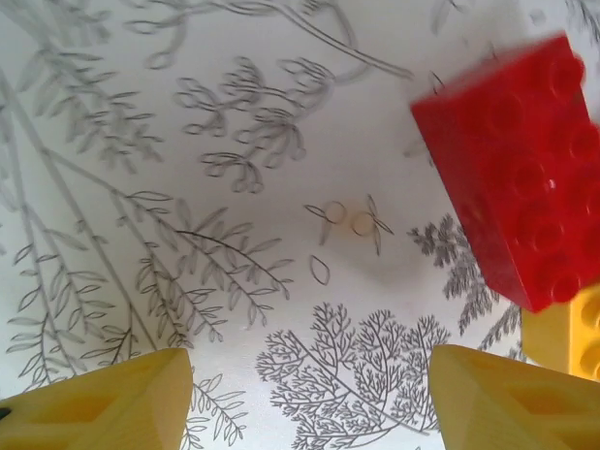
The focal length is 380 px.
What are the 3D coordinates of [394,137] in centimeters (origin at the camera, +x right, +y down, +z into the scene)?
(2.5, -2.3, 10.0)

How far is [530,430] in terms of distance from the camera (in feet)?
0.18

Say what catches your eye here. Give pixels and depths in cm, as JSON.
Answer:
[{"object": "yellow lego", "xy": [573, 335], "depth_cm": 10.4}, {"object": "red lego", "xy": [515, 176], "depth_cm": 8.7}]

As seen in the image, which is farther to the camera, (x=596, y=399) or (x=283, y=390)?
(x=283, y=390)

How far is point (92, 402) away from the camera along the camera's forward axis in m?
0.07

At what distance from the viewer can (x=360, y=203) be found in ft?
0.34

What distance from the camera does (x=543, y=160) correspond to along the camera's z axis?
0.09 metres

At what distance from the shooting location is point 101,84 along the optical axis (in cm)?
8.4

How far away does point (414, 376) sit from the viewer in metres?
0.12

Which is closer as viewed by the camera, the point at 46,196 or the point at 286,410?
the point at 46,196

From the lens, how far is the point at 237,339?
0.345ft

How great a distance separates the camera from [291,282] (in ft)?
0.34

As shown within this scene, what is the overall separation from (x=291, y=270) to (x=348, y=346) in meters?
0.03

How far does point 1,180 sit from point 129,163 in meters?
0.03

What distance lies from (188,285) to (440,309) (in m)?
0.08

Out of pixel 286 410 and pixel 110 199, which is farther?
pixel 286 410

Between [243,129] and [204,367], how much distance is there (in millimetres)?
65

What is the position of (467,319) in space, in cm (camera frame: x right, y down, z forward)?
(5.4, 3.0, 11.9)
